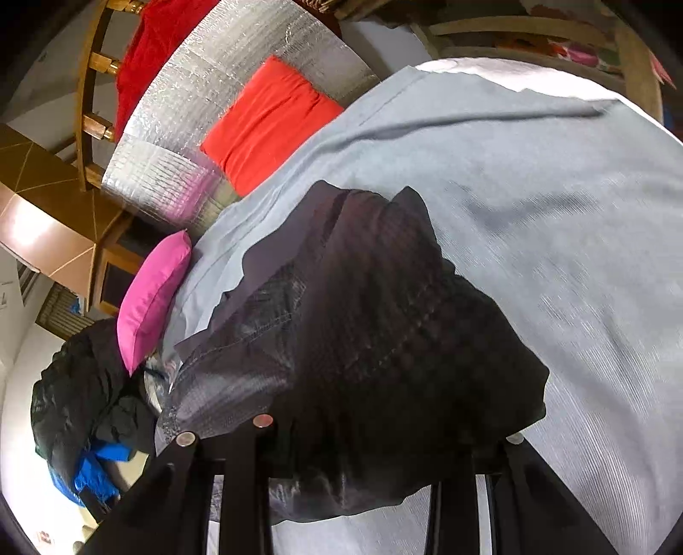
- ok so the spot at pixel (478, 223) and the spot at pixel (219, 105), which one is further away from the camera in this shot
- the spot at pixel (219, 105)
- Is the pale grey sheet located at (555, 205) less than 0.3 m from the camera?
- yep
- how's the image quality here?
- it's evenly lit and fairly clear, though fine detail looks a bit smeared and the wide lens darkens the corners.
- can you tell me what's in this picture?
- a crumpled dark piece of fabric sits on a bed-like surface covered in a grey-blue sheet, with red and pink cushions, a shiny silver panel and wooden furniture around it.
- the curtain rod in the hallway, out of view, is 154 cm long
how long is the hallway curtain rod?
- 154 cm
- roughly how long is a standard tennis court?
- a standard tennis court is about 23.8 metres long.
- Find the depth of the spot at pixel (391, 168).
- ~0.280 m
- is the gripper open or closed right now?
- open, jaws apart
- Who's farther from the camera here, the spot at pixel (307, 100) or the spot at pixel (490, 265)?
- the spot at pixel (307, 100)
